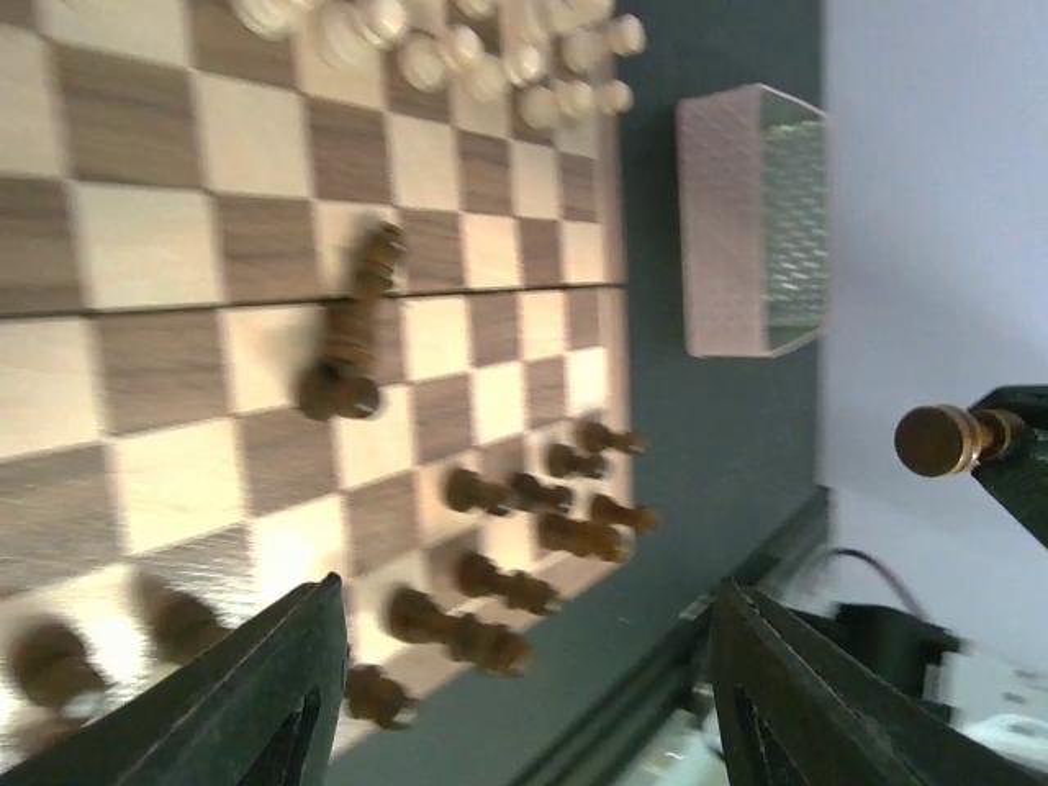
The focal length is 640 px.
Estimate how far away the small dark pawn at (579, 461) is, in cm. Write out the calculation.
Physical span ≈ 2.7 cm
Opposite edges: (547, 460), (606, 463)
Apparent span = √((606 - 547)² + (463 - 460)²) = 59 px
Depth = focal length · physical span / apparent span = 640 · 2.7 / 59 = 29.3 cm
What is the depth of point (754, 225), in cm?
39.7
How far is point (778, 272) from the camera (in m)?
0.56
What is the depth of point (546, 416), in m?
0.28
